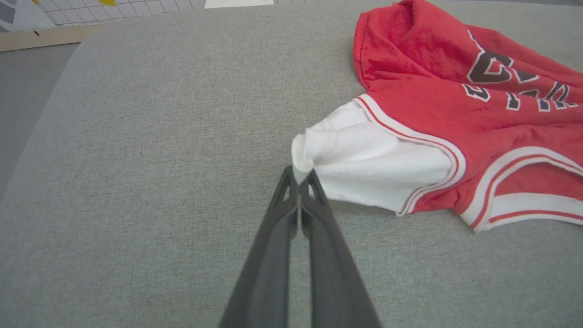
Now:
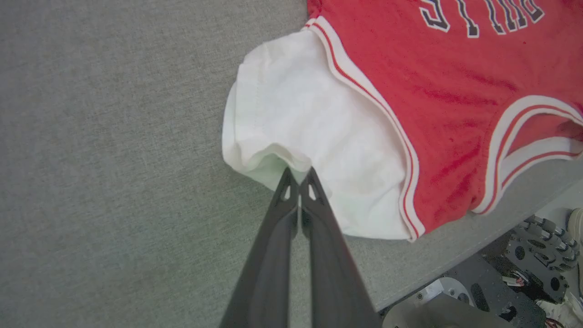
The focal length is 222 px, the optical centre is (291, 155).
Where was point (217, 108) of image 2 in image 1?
hidden
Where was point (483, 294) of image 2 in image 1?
out of view
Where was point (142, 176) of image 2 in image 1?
[219, 264]
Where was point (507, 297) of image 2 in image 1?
out of view
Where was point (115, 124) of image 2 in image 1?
[212, 219]
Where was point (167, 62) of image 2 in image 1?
[257, 179]
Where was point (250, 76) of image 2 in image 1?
hidden
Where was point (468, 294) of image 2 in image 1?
out of view
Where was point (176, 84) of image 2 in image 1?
[260, 197]
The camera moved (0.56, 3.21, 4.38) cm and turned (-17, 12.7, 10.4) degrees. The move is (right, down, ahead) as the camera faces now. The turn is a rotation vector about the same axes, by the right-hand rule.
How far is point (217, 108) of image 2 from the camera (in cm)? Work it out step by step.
Match in image 1: hidden, so can't triangulate
Depth by eye ≈ 13.8 cm
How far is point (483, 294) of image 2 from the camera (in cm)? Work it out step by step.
Match in image 1: out of view, so can't triangulate
Depth by eye ≈ 34.7 cm
